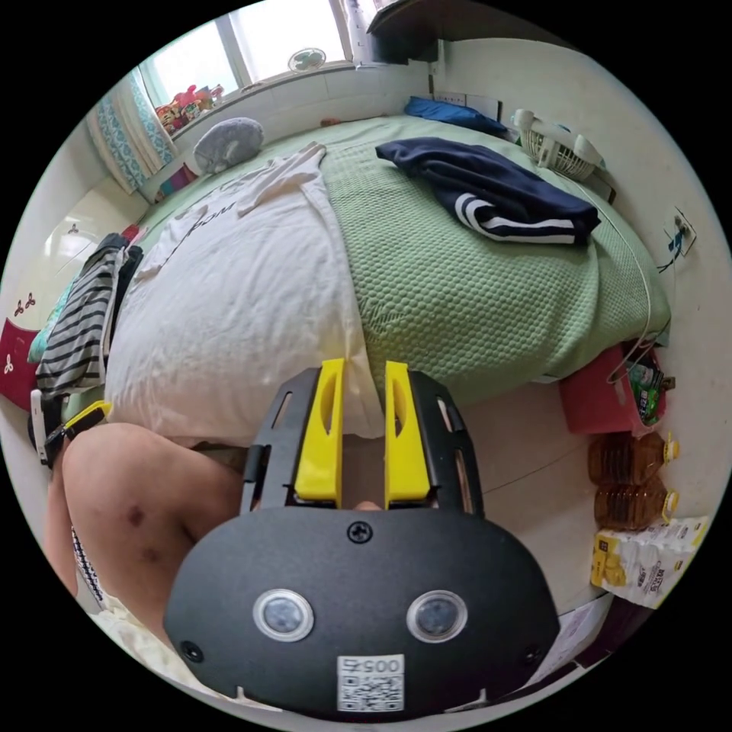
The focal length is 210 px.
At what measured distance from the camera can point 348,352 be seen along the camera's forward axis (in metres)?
0.162

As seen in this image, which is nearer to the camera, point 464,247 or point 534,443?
point 464,247

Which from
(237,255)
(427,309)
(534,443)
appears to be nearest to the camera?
(427,309)

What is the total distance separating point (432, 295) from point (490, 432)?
49.6 centimetres

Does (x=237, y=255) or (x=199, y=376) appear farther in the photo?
(x=237, y=255)

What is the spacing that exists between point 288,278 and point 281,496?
0.568 ft

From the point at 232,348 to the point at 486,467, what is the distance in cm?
59.7

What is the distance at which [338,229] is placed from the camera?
18.0cm

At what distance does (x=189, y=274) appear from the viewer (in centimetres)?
22.6

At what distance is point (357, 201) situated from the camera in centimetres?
20.8

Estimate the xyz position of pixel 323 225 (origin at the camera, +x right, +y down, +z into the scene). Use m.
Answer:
(-0.048, -0.154, 0.192)

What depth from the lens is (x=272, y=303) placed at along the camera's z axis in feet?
0.550

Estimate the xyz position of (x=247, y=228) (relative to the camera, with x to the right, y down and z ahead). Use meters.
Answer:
(-0.166, -0.195, 0.225)

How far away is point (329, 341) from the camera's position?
16.1 centimetres

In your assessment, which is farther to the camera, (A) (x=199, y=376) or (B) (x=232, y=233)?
(B) (x=232, y=233)

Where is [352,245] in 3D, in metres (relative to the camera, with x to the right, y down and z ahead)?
(-0.015, -0.118, 0.180)

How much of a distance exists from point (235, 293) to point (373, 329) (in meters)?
0.142

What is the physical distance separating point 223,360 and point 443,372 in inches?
7.72

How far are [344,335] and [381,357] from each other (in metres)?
0.034

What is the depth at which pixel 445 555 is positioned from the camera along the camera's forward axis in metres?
0.039

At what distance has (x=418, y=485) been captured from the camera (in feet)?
0.203

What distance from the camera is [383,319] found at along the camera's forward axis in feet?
0.541

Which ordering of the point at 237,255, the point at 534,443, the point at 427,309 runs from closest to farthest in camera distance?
the point at 427,309 → the point at 237,255 → the point at 534,443
